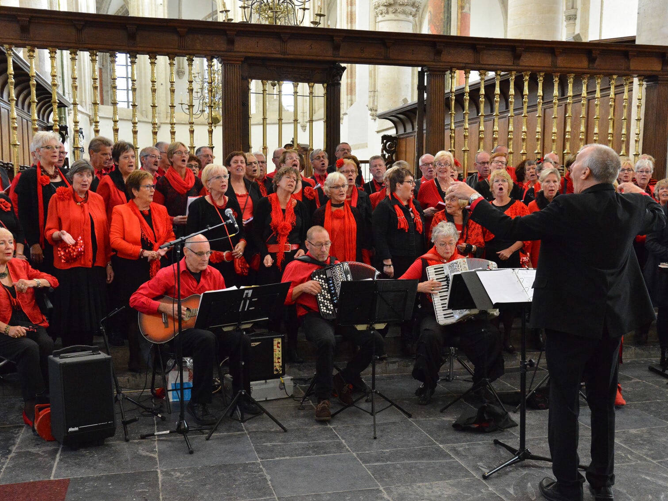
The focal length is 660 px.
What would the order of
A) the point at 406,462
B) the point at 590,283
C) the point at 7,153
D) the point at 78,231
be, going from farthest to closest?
the point at 7,153
the point at 78,231
the point at 406,462
the point at 590,283

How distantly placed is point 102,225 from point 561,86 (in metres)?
7.46

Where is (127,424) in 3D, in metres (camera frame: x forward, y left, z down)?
(5.03, 1.56, 1.32)

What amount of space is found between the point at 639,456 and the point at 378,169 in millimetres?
4086

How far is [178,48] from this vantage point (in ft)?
24.4

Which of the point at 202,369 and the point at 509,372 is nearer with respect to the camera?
the point at 202,369

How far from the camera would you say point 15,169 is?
22.9ft

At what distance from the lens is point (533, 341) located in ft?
22.9

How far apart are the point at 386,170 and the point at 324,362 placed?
3.07 metres

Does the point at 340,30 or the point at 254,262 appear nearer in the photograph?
the point at 254,262

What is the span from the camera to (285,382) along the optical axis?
18.5ft

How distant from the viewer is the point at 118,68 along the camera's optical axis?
25469 millimetres

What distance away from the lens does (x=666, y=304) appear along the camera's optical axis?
6591mm

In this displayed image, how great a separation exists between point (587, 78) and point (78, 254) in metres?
6.96

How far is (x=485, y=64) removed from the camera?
8.28 metres

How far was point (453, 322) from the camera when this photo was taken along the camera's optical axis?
17.6ft

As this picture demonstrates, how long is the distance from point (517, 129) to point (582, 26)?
6.88 m

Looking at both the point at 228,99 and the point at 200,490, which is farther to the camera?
the point at 228,99

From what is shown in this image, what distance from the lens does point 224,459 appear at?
14.3ft

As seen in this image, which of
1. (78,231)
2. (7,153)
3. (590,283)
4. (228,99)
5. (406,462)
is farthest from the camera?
(7,153)

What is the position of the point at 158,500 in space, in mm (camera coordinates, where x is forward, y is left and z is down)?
(3777, 998, 1422)

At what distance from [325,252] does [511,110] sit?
3910 mm

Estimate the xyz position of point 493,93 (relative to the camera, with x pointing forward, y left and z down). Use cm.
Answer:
(1117, -273, -268)
